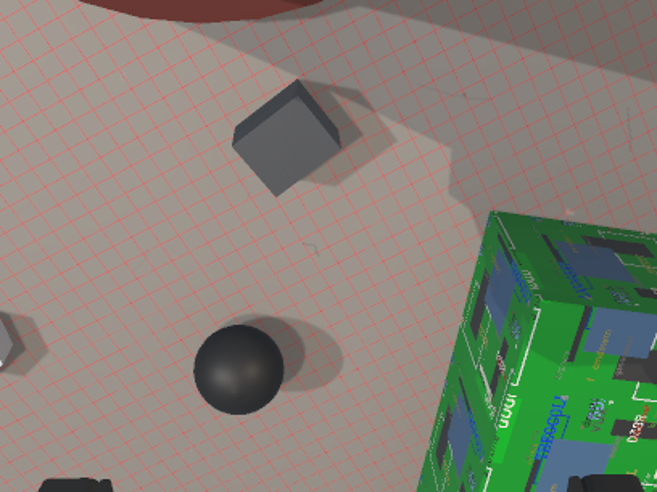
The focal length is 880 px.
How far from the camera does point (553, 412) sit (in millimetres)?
331

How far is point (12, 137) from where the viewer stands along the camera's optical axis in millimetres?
365

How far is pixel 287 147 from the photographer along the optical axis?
1.130ft

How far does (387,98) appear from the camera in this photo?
1.193ft

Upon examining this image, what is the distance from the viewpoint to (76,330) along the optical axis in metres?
0.404

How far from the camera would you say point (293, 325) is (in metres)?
0.407

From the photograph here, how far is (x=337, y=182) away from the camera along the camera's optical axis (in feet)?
1.241

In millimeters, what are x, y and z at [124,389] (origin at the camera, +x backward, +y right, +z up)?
(-418, -96, -68)

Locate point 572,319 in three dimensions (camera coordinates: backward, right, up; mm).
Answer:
(-314, 88, -26)

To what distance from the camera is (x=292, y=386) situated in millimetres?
421

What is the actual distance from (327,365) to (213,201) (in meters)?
0.097
